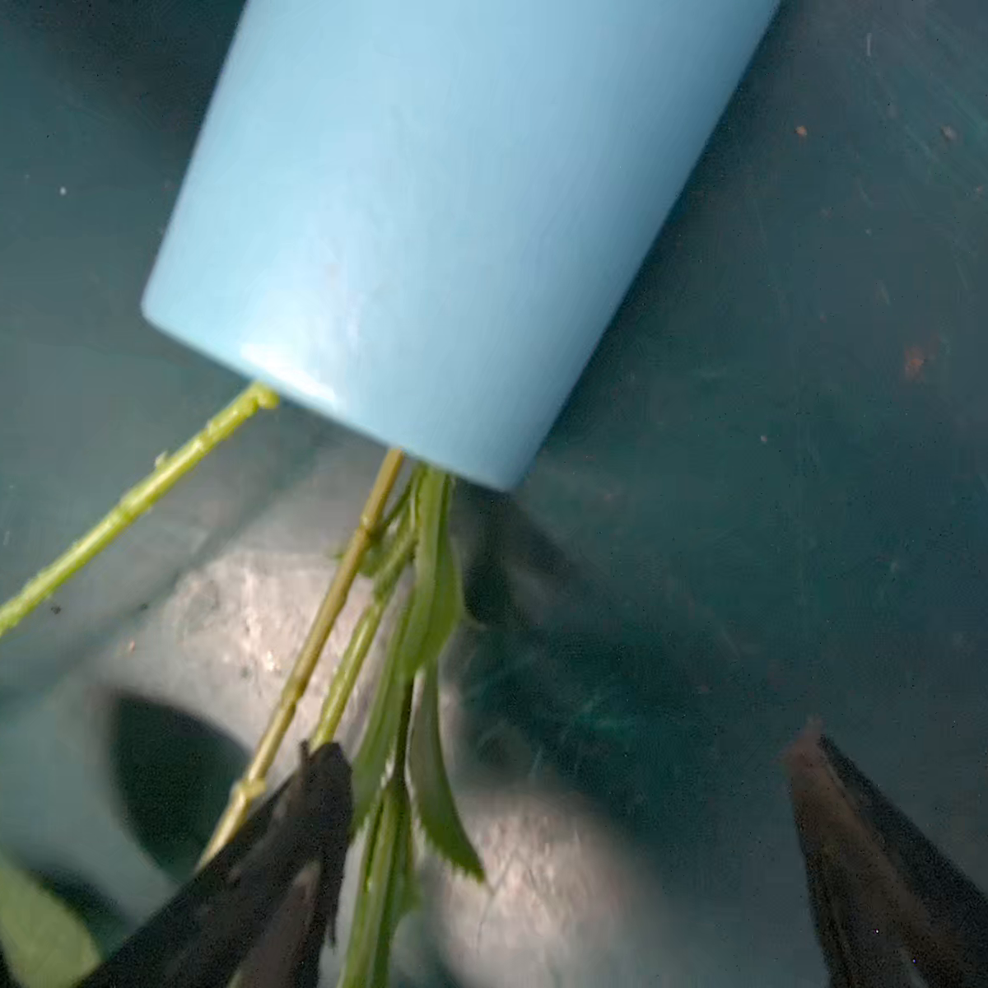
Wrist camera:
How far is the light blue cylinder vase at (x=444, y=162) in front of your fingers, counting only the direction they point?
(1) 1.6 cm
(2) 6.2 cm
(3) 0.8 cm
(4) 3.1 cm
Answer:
(4) 3.1 cm
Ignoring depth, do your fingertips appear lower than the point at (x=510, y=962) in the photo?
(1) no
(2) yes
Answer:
(1) no
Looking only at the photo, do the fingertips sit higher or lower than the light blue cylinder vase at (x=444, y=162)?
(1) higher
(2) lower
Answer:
(2) lower
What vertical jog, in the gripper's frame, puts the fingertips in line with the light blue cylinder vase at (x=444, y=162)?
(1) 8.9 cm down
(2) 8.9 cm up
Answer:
(2) 8.9 cm up
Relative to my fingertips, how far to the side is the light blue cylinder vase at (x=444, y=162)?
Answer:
1.8 cm to the left
